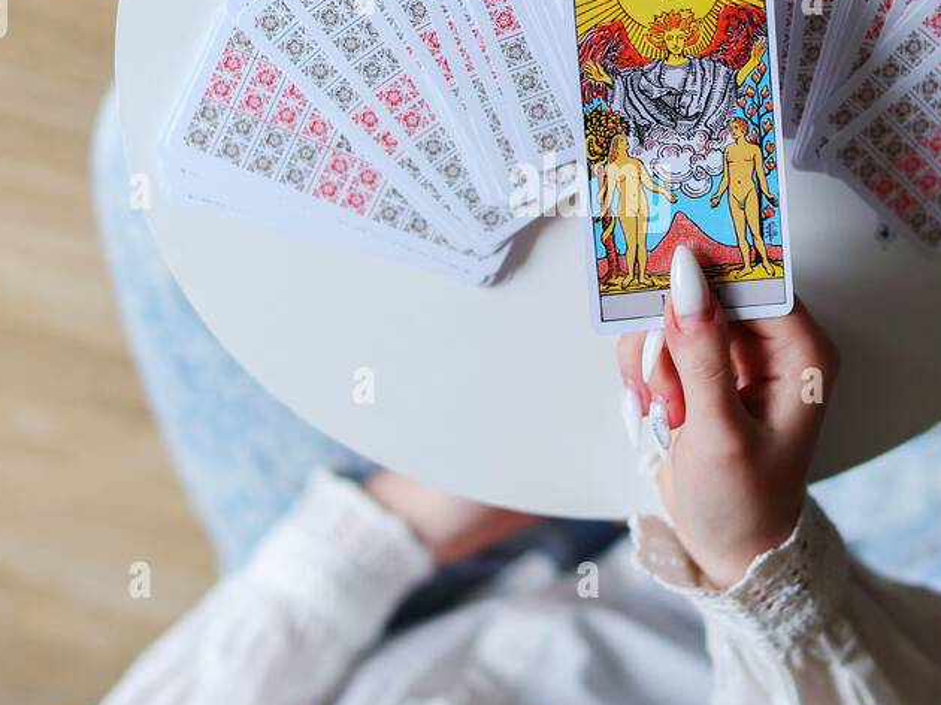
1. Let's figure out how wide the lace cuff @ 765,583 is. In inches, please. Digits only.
2.9
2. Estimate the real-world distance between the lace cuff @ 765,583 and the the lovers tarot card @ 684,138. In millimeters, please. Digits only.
156
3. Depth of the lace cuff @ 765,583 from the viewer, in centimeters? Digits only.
65.4
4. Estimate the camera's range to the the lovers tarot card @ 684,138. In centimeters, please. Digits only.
66.1
